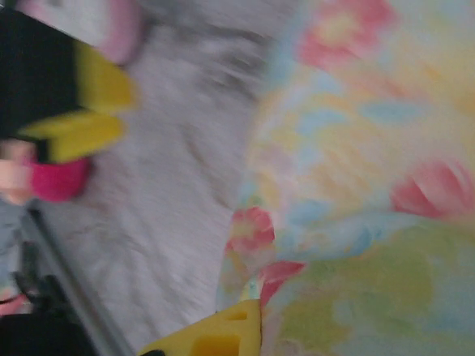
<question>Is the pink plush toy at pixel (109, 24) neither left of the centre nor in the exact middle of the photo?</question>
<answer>no</answer>
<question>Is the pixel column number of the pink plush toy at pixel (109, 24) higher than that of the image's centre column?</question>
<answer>no</answer>
